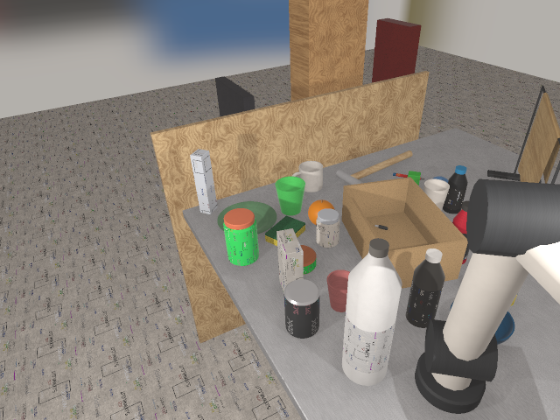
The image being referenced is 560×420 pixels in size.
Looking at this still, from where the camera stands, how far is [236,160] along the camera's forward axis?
154.7cm

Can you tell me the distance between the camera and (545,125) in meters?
1.05

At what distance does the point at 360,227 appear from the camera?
105.9 centimetres

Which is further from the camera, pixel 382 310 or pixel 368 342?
pixel 368 342

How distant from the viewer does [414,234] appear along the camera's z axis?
1.15 meters

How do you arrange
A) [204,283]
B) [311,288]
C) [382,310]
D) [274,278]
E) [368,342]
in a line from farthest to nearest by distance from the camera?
1. [204,283]
2. [274,278]
3. [311,288]
4. [368,342]
5. [382,310]

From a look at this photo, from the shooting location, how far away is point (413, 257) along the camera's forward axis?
0.93m

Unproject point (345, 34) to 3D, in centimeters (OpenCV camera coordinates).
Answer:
(38.6, -103.9, 242.6)

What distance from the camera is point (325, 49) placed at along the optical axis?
2.41 m

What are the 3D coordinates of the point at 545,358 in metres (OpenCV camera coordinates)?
(0.527, 0.294, 0.813)

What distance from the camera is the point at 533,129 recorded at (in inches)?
46.15

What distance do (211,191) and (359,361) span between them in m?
0.70

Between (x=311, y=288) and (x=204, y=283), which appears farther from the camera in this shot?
(x=204, y=283)

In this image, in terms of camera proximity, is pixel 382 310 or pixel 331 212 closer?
pixel 382 310

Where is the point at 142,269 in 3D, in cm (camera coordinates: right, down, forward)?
(-80.8, 34.6, 240.1)

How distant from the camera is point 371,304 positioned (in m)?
0.66

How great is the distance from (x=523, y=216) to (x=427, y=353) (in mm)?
380

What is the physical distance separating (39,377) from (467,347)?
1.89m

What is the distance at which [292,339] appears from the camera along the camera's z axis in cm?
87.5

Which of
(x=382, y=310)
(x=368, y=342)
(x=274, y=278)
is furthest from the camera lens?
(x=274, y=278)

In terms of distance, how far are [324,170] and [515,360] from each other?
856mm

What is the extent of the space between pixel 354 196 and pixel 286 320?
0.45 meters

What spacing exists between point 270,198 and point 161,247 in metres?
1.44
